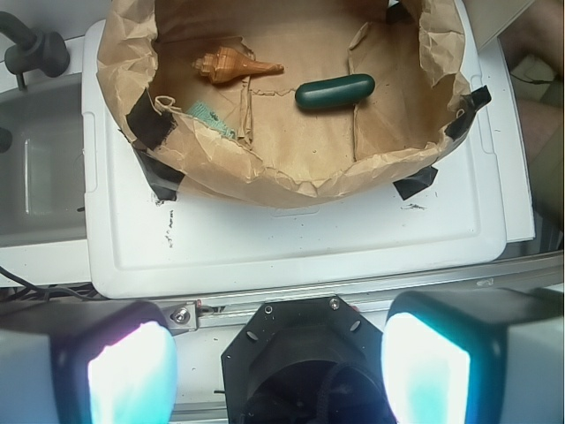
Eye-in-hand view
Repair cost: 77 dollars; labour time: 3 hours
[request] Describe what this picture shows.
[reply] A gripper camera looks down at an open brown paper container, held with black tape, that has a shell, a dark green rounded object and a small pale green item inside, next to a grey sink.
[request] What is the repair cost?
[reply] The repair cost is 77 dollars.
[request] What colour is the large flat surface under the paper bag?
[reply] It is white.
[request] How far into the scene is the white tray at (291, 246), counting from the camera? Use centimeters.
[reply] About 27.9 centimeters from the camera.
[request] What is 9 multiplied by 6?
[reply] 9 multiplied by 6 is 54.
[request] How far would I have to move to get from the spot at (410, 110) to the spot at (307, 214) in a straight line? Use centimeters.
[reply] Just about 14.5 centimeters.
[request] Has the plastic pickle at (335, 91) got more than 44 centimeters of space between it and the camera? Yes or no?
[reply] no
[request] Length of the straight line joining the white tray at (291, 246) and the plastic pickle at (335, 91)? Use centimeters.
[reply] About 15.0 centimeters, straight-line.
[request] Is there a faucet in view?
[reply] Yes, there is.
